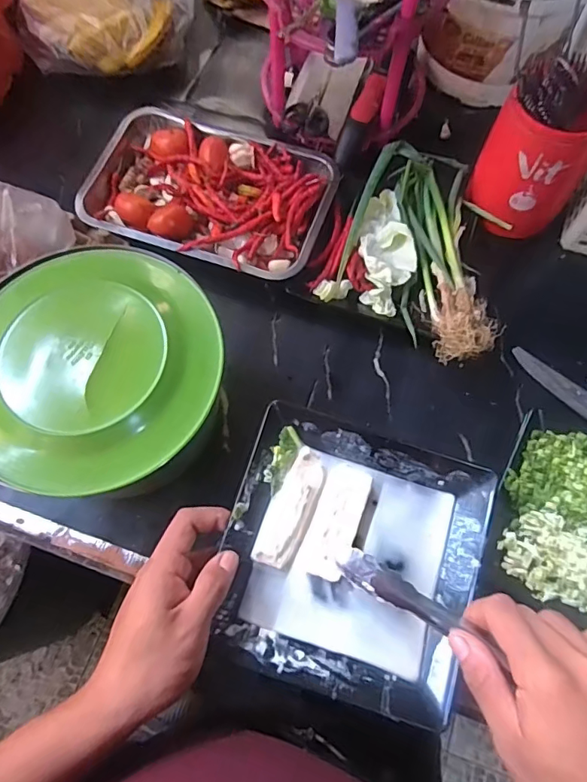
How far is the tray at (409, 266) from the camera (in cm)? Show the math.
Edge pixels: (327, 238), (501, 328)
Actual span ≈ 23.8 cm
Apparent span = √((501 − 327)² + (328 − 238)²) = 196 px
Focal length ≈ 500 px
Depth = focal length × actual span ÷ apparent span = 500 × 23.8 ÷ 196 = 60.7 cm
